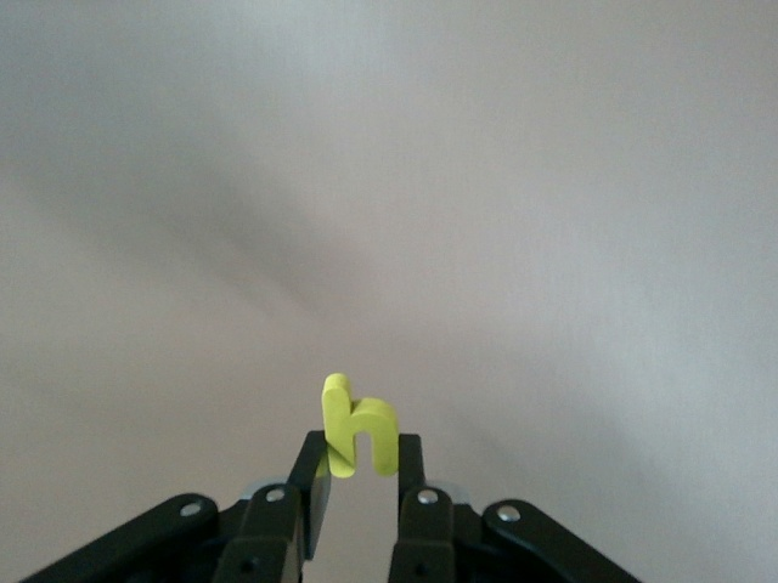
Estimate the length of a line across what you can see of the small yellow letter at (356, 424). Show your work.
Physical size ≈ 2.3 cm
Endpoints: (323, 426), (398, 423)
Size in the image = sqrt((398 - 323)^2 + (426 - 423)^2) = 75 px
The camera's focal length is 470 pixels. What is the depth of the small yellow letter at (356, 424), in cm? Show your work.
Distance = focal length * physical size / size in the image = 470 * 2.3 / 75 = 14.4 cm
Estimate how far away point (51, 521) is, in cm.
33.4
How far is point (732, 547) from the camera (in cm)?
30.8
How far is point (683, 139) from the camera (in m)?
0.25
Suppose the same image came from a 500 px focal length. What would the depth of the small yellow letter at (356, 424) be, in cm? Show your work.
Distance = focal length * physical size / size in the image = 500 * 2.3 / 75 = 15.3 cm
